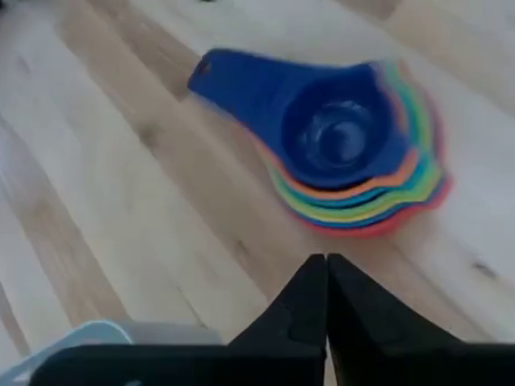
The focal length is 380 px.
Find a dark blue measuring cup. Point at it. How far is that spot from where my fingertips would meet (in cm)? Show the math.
Where the fingertips would meet: pixel (326, 272), depth ~ 10.9 cm
Dark blue measuring cup: pixel (314, 109), depth ~ 17.8 cm
Ahead = object depth - fingertip depth = 17.8 - 10.9 = 6.9 cm
Right of the fingertips ~ 0.1 cm
Down from the fingertips ~ -6.5 cm
Distance = sqrt(ahead**2 + right**2 + down**2) = sqrt(6.9**2 + 0.1**2 + (-6.5)**2) = 9.5 cm
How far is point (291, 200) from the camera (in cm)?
17.9
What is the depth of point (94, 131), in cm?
31.9
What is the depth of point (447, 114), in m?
0.218
